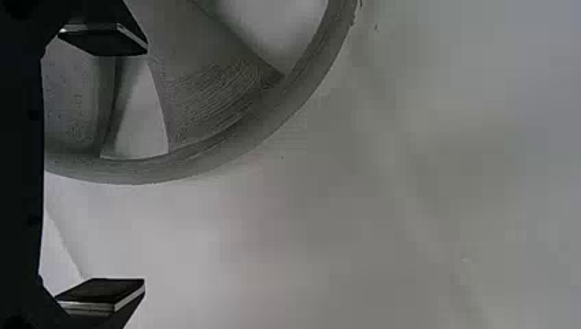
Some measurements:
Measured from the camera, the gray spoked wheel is 19.0 centimetres away.
